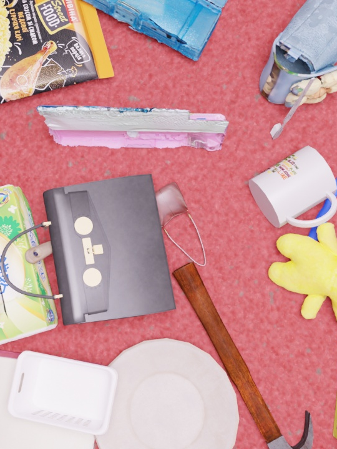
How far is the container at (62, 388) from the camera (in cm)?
71.7
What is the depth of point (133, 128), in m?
0.71
